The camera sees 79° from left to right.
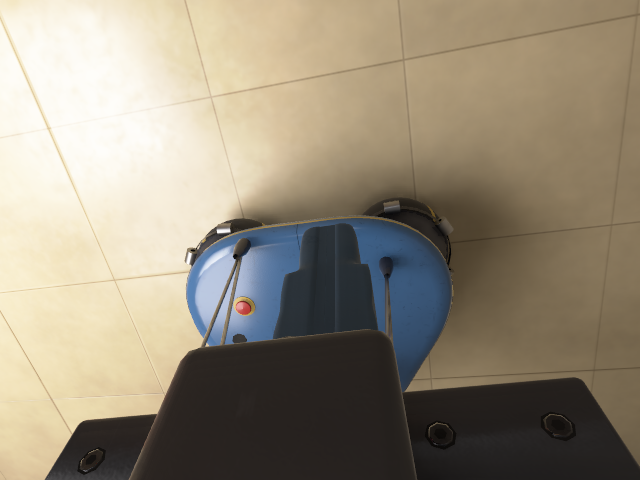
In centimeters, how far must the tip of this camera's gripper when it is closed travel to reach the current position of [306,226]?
59.9

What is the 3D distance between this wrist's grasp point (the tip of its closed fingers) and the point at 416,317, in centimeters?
68.1

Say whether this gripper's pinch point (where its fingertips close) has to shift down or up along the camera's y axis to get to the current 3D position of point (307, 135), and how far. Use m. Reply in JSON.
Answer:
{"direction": "up", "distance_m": 0.257}

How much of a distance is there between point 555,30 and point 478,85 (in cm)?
17.1

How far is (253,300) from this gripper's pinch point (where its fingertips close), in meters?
0.690

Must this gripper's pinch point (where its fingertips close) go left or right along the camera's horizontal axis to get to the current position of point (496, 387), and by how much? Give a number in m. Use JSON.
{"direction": "right", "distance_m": 0.025}

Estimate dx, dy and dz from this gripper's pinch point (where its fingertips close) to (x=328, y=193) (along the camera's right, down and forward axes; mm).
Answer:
(16, -124, 832)

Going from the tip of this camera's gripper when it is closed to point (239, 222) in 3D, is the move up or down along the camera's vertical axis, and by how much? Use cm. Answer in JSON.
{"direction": "up", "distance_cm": 4.7}

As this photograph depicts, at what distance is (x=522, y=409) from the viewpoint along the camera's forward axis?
6.4 centimetres

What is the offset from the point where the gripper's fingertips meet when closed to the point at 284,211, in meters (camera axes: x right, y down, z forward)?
(-0.098, -0.081, 0.865)

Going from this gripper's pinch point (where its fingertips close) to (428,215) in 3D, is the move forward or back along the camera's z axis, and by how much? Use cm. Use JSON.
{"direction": "forward", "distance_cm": 65.5}

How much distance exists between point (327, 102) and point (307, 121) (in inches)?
2.51

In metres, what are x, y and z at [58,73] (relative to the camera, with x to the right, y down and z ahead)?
(-0.632, -0.402, 0.943)

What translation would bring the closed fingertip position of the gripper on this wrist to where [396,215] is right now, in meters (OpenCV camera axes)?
(0.154, -0.057, 0.656)

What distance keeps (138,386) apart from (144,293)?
0.394 m

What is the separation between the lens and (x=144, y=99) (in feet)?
3.102

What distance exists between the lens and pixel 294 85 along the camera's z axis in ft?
2.934

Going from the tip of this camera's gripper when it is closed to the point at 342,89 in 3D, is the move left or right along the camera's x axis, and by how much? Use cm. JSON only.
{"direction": "right", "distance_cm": 4.6}

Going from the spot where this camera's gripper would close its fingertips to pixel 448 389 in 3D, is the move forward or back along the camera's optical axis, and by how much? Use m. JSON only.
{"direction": "back", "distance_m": 0.089}

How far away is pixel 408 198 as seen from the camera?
878mm
